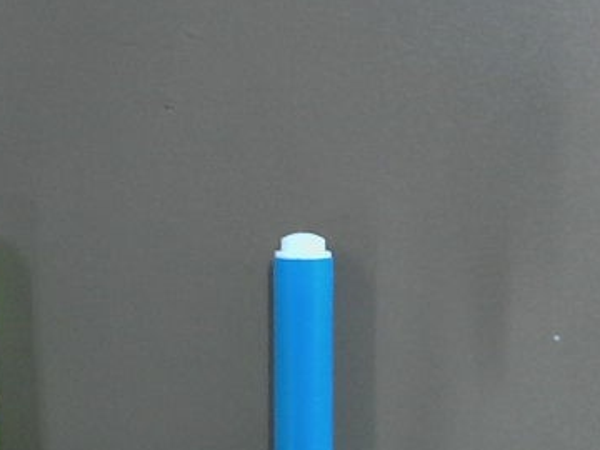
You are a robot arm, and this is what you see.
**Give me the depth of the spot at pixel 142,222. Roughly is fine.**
approximately 0.22 m

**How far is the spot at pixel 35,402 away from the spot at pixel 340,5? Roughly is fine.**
approximately 0.14 m

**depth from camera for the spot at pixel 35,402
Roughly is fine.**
approximately 0.22 m

